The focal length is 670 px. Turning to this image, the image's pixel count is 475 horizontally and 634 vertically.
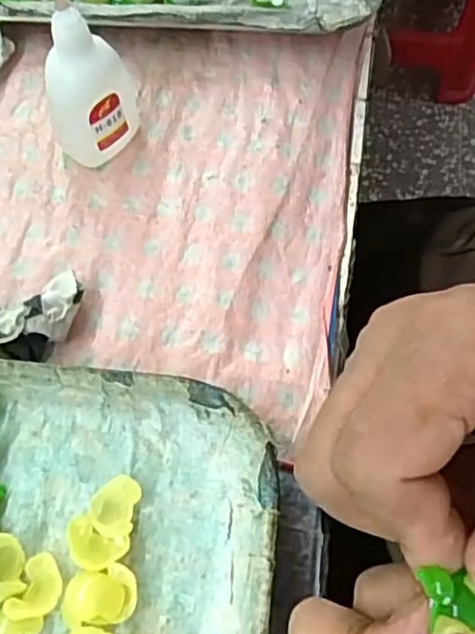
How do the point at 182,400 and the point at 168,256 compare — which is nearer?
the point at 182,400

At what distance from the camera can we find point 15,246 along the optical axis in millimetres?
316

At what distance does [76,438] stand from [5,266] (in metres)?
0.092

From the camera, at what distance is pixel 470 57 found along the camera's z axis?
1.068 m

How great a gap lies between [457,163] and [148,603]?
109.7cm

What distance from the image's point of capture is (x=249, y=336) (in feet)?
1.015

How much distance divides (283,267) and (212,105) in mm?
100

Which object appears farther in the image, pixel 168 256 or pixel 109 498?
pixel 168 256

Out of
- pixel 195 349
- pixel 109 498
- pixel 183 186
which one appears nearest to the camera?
pixel 109 498

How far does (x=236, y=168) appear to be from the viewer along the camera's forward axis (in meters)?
0.339

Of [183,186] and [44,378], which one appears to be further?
[183,186]

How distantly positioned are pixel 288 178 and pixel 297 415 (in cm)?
12.3

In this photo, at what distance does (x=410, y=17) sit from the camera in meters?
1.305

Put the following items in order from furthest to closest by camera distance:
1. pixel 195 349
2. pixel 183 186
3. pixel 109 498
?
pixel 183 186
pixel 195 349
pixel 109 498

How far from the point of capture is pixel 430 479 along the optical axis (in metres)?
0.178

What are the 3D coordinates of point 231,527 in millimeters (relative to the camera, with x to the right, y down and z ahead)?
(-3, 81, 266)

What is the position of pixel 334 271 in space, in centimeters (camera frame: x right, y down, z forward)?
(4.7, -2.3, 32.9)

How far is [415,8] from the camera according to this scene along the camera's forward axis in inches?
52.02

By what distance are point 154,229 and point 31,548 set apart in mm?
151

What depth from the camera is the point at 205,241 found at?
323mm

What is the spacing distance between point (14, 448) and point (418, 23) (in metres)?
1.269

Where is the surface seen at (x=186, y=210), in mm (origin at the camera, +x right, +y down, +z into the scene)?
(-26, -54, 328)

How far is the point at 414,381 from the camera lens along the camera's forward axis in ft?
0.583
